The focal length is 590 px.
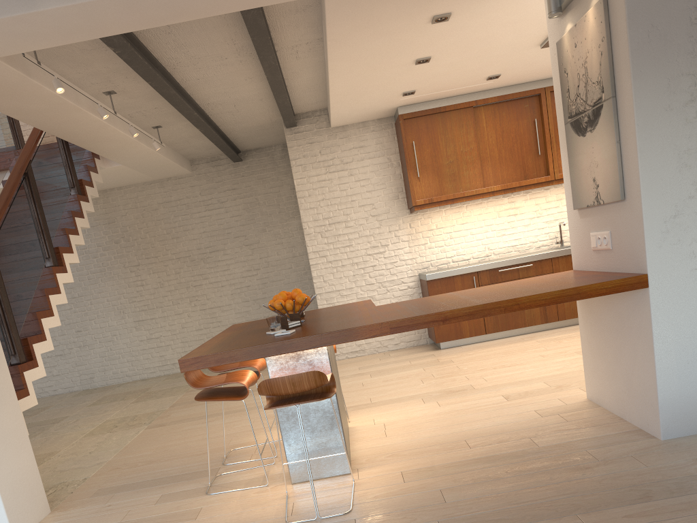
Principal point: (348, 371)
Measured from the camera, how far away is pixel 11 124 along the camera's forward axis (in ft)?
23.3

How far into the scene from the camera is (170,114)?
6.20m

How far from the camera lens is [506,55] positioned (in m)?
5.48

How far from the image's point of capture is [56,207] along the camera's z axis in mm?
5896

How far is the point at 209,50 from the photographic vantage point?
4.66 meters

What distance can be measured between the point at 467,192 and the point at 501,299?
4.16m

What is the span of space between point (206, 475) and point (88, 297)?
603 cm

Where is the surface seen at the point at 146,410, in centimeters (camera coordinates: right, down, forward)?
(-231, 43, 676)

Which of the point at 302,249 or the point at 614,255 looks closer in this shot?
the point at 614,255

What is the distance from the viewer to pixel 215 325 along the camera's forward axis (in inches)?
359

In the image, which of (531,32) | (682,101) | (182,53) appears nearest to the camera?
(682,101)

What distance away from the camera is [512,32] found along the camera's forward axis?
4853 mm

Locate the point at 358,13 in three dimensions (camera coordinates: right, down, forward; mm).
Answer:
(65, -2357, 3906)

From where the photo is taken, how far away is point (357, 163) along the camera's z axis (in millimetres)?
7223

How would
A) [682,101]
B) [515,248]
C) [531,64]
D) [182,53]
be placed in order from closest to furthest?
[682,101] < [182,53] < [531,64] < [515,248]

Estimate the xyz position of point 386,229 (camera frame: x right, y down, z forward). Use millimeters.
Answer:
(470, -1769, 7378)

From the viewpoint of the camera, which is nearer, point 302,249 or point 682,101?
point 682,101

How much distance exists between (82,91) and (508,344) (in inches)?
187

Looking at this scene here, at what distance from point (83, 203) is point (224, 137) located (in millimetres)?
2049

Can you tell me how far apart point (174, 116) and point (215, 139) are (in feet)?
2.63

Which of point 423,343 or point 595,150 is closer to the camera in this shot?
point 595,150

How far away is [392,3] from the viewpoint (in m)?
3.84

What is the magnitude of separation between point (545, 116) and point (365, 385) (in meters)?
3.75
